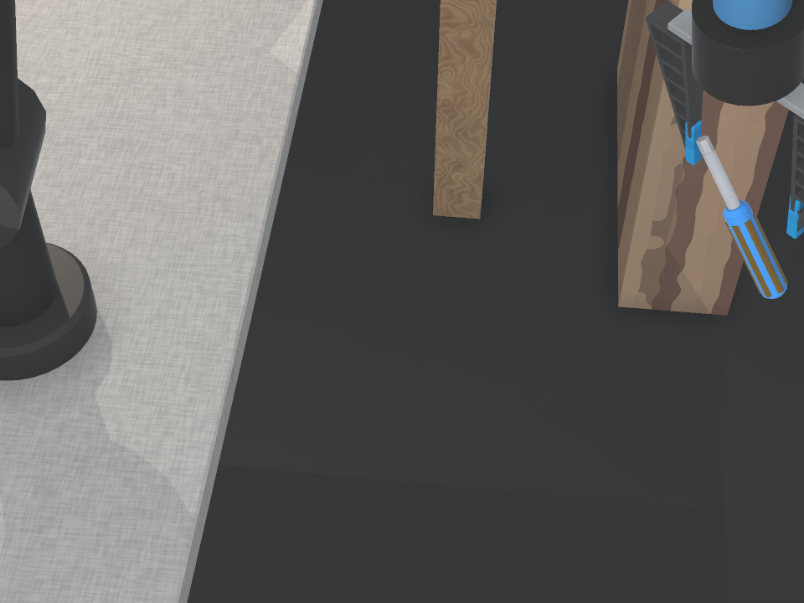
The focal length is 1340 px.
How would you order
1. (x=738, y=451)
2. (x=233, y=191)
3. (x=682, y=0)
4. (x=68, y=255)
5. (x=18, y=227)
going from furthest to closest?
1. (x=738, y=451)
2. (x=682, y=0)
3. (x=233, y=191)
4. (x=68, y=255)
5. (x=18, y=227)

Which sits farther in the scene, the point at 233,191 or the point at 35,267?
the point at 233,191

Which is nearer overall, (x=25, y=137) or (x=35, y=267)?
(x=25, y=137)

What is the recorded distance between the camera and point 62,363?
37.14 inches

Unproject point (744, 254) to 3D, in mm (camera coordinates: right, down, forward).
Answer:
(229, -32, 898)

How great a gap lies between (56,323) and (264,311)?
45.34 inches

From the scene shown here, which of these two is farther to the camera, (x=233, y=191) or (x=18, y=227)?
(x=233, y=191)

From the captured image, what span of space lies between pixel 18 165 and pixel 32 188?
0.244m

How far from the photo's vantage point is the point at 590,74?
2449 millimetres

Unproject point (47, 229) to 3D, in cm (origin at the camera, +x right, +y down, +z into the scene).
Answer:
(-27.3, -5.5, 103.4)

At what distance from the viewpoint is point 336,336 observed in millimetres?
2049

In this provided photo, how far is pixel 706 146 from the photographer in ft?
2.821

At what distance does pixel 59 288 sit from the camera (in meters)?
0.949

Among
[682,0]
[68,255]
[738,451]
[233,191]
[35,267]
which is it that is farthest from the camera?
[738,451]

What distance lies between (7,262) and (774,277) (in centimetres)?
51.0

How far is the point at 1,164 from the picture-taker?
0.810 m

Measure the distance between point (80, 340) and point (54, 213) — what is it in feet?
0.469

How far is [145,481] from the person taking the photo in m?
0.887

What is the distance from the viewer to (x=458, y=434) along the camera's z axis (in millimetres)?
1934

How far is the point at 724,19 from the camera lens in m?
0.713

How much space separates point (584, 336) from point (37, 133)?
1310mm

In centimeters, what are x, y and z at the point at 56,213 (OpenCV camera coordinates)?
(-26.9, -6.8, 104.5)

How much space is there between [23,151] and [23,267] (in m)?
0.094
